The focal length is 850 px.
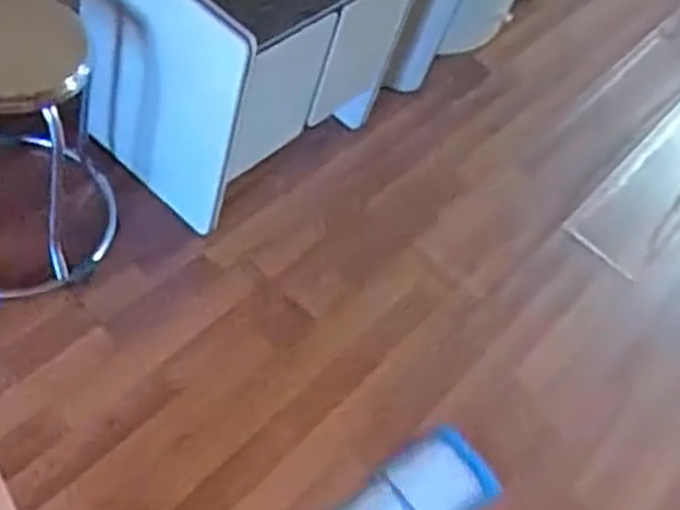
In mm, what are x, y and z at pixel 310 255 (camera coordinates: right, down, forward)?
(-59, 1, 1665)

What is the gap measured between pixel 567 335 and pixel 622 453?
243mm

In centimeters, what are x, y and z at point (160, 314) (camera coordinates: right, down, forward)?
(-31.3, 10.3, 148.5)

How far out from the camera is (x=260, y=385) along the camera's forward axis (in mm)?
1476

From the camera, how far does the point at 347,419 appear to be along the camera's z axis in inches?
59.23

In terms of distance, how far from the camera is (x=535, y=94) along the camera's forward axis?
6.884 feet

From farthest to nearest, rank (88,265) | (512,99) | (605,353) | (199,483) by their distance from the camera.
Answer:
1. (512,99)
2. (605,353)
3. (88,265)
4. (199,483)

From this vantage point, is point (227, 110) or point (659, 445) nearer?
point (227, 110)

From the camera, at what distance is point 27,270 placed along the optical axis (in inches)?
57.69

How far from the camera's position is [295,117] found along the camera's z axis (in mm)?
1551

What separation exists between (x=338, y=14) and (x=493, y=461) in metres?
0.82

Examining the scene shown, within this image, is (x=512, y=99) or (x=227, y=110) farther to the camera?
(x=512, y=99)

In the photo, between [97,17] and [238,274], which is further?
[238,274]

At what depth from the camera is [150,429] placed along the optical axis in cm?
137.1

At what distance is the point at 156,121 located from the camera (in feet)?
5.06

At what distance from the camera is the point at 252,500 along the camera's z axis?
141.5 centimetres

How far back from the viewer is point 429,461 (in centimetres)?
139.5

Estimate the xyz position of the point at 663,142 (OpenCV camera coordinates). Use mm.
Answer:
(784, -275, 2081)

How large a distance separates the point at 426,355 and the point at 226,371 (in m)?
0.38

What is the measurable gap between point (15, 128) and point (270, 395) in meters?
0.68

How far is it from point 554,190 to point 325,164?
21.09 inches

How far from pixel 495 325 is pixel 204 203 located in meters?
0.61

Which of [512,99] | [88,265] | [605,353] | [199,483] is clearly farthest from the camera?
[512,99]
